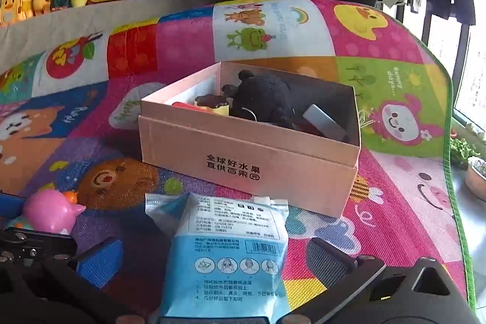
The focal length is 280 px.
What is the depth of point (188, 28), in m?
0.438
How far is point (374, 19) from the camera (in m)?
0.421
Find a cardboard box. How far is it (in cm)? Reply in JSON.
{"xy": [258, 158], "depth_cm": 23.4}
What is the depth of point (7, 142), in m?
0.329
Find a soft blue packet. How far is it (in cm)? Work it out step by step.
Location: (229, 245)
Endpoints: (168, 260), (284, 258)
Span in the image = sqrt((284 - 168)**2 + (260 - 258)**2) = 116 px
Physical span ~ 5.2 cm
Depth = focal length * physical span / span in the image = 280 * 5.2 / 116 = 12.6 cm
